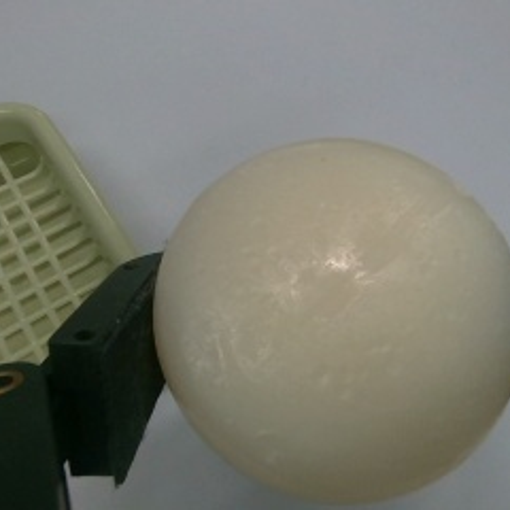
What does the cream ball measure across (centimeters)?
6.1 centimetres
